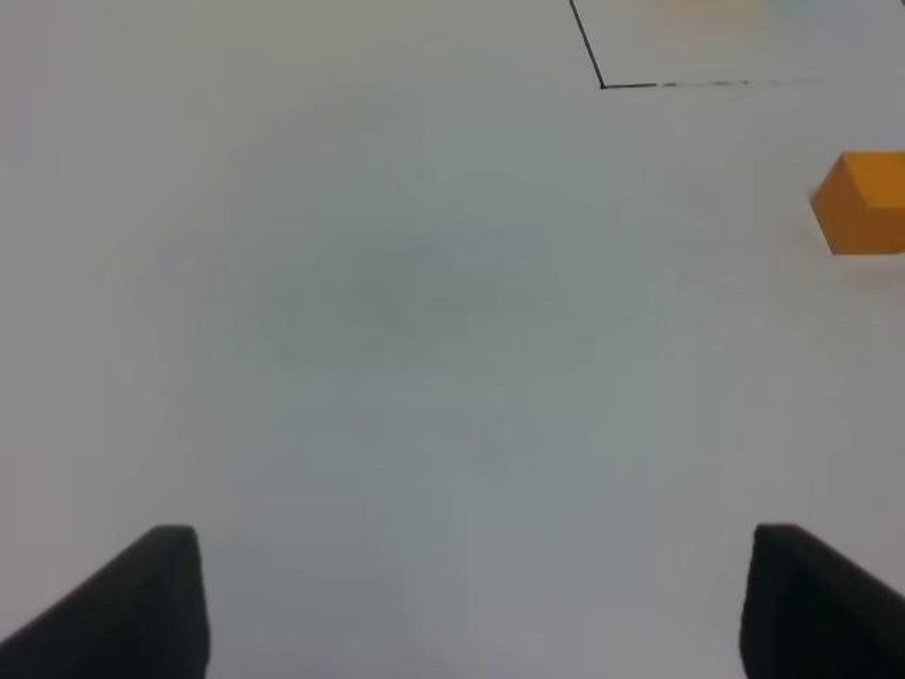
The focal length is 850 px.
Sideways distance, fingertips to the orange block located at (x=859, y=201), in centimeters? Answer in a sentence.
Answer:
My estimate is 20.0 cm to the right.
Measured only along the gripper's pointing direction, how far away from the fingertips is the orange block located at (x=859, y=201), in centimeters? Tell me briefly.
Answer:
Close to 32.7 cm.
